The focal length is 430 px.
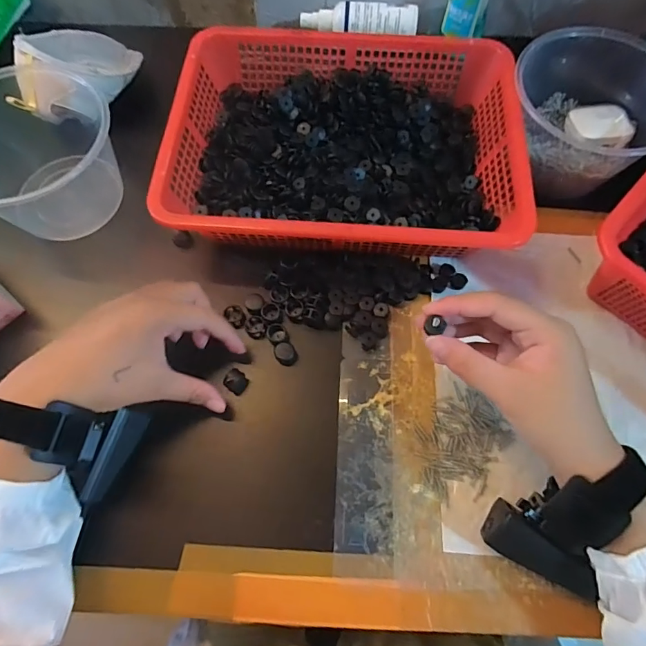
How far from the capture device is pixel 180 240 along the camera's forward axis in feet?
1.322

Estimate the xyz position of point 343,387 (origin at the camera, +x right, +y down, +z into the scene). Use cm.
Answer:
(1.7, 5.3, 35.4)

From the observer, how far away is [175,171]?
36.0 centimetres

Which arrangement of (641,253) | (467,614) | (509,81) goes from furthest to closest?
1. (509,81)
2. (641,253)
3. (467,614)

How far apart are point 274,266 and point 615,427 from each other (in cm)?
30.6

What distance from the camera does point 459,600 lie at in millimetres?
297

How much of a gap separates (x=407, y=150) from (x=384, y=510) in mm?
322

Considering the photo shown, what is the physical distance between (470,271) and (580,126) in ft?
0.578

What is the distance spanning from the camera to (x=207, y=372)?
362 millimetres

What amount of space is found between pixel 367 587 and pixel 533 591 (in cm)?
11.5

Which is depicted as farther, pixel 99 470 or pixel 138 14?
pixel 138 14

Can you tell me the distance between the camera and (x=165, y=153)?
0.353 m

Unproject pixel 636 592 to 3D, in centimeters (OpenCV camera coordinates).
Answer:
(18.0, 15.5, 24.9)

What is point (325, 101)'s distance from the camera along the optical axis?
1.367 ft

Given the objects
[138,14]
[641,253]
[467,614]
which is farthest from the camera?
[138,14]

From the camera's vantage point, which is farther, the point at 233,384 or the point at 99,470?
the point at 233,384

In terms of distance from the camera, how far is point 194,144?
385 millimetres

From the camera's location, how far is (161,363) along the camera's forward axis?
0.304 m

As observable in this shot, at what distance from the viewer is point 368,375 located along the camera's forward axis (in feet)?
1.174

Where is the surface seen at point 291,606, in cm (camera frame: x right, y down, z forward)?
(-2.2, 19.7, 30.0)

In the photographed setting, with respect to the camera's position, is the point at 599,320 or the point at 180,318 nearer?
the point at 180,318

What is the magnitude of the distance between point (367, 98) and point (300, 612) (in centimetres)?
43.6

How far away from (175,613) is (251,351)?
0.633 ft
